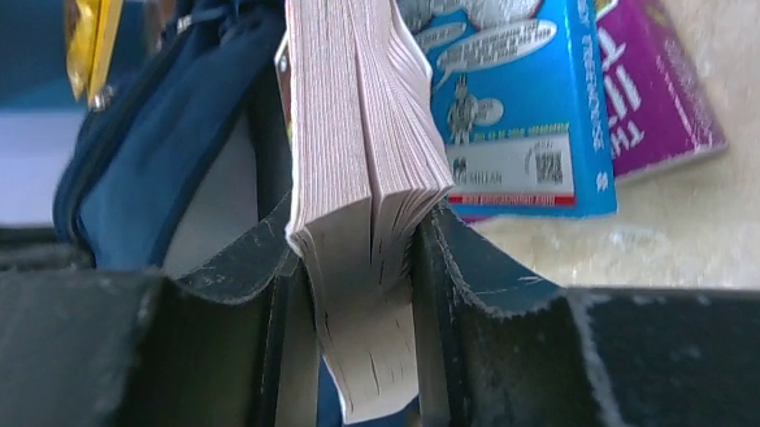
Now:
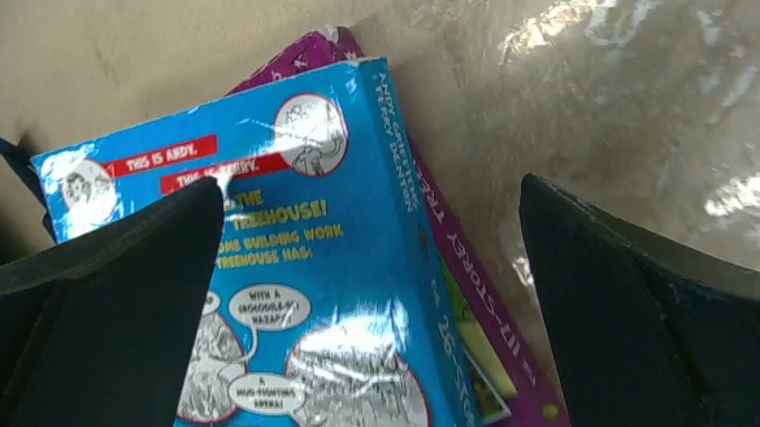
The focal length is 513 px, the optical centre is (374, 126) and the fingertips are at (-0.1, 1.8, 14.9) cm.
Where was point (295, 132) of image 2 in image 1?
out of view
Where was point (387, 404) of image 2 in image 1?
out of view
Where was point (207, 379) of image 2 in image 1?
[418, 0]
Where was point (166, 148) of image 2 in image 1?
out of view
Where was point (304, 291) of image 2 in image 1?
out of view
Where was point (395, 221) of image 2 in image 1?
out of view
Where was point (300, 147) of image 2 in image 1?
out of view
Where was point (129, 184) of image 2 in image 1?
out of view
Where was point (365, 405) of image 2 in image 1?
out of view
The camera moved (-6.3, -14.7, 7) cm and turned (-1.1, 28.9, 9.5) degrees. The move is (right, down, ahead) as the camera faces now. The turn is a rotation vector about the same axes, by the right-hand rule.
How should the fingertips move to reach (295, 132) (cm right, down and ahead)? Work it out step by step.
Match in image 1: out of view, so can't triangulate
Estimated depth ≈ 14.1 cm
Right of the camera = (x - centre x) * depth / focal length = (295 - 374) * 14.1 / 513 = -2.2 cm
Down from the camera = (y - centre y) * depth / focal length = (132 - 126) * 14.1 / 513 = 0.2 cm
From the fingertips = (right, down, depth) - fingertips = (-2.2, 0.2, 14.1) - (-0.1, 1.8, 14.9) = (-2.1, -1.6, -0.8) cm
Would closing now pinch that exact spot? maybe
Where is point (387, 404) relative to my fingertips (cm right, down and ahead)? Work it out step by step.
Match in image 1: out of view, so can't triangulate
Estimated depth ≈ 14.3 cm
Right of the camera = (x - centre x) * depth / focal length = (387 - 374) * 14.3 / 513 = 0.4 cm
Down from the camera = (y - centre y) * depth / focal length = (404 - 126) * 14.3 / 513 = 7.7 cm
From the fingertips = (right, down, depth) - fingertips = (0.4, 7.7, 14.3) - (-0.1, 1.8, 14.9) = (0.5, 5.9, -0.6) cm
Would closing now pinch that exact spot? no
